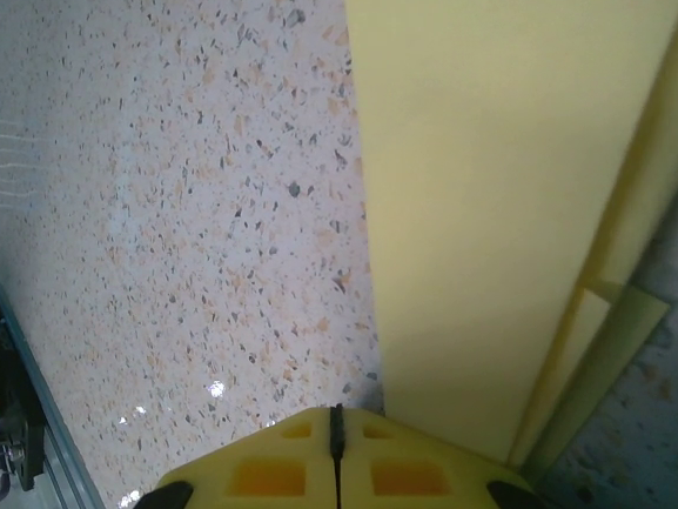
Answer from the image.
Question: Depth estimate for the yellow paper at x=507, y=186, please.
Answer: around 0.071 m

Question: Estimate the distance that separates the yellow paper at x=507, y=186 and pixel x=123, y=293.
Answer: around 0.159 m

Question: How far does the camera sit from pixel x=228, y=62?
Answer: around 0.119 m

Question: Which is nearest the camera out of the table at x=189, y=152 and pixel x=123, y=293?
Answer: the table at x=189, y=152

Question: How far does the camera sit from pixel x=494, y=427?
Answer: around 0.075 m

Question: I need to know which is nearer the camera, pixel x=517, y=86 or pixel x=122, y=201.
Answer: pixel x=517, y=86

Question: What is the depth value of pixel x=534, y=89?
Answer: around 0.067 m

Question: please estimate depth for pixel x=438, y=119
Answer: around 0.079 m

